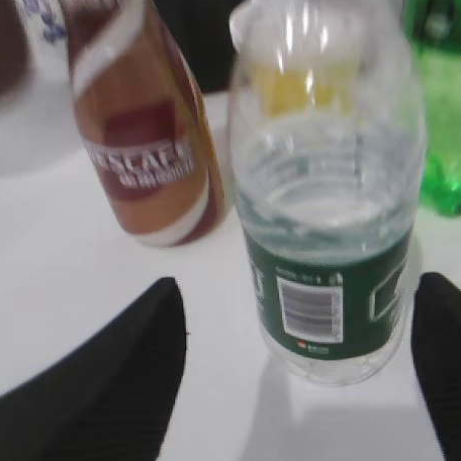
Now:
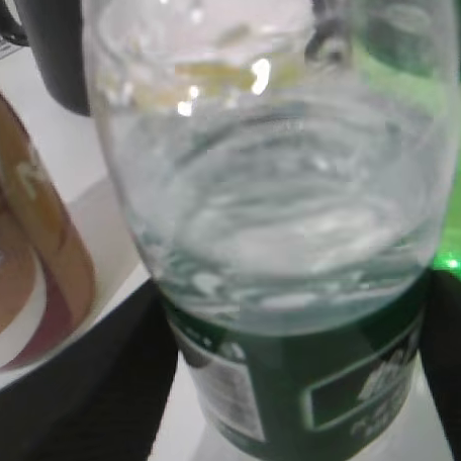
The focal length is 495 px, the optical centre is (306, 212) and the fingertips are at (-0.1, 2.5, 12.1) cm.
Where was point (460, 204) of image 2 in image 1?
out of view
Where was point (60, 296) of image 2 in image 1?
[212, 200]
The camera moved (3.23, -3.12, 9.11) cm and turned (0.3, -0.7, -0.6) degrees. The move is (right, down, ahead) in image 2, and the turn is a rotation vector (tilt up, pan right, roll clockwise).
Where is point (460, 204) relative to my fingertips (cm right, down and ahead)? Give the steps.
Match in image 1: out of view, so can't triangulate
Depth ≈ 13.3 cm
Right of the camera = (x - centre x) * depth / focal length = (460 - 306) * 13.3 / 495 = 4.1 cm
Down from the camera = (y - centre y) * depth / focal length = (204 - 212) * 13.3 / 495 = -0.2 cm
Offset = (right, down, depth) - fingertips = (4.1, -0.2, 13.3) - (-0.1, 2.5, 12.1) = (4.2, -2.7, 1.2) cm
If I closed now, would that point be between the fingertips? no
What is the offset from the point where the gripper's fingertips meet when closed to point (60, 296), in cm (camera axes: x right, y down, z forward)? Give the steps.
Match in image 1: (212, 200)
Lens distortion: small
Without the rotation = (212, 200) rotated by (-0.3, 0.7, 0.6) degrees = (218, 202)
Disparity in x = 218 - 60 = 158 px
Pixels from centre = 218 - 306 = -88 px
Depth = (focal length * move right - pixels from centre * move ahead) / disparity = (495 * 3.23 - (-88) * 9.11) / 158 = (1598.85 - (-801.68)) / 158 = 2400.53 / 158 = 15.2 cm
Right of the camera = (x - centre x) * depth / focal length = (60 - 306) * 15.2 / 495 = -7.6 cm
Down from the camera = (y - centre y) * depth / focal length = (296 - 212) * 15.2 / 495 = 2.6 cm
Offset = (right, down, depth) - fingertips = (-7.6, 2.6, 15.2) - (-0.1, 2.5, 12.1) = (-7.5, 0.1, 3.1) cm
If I closed now, would that point be between the fingertips? no
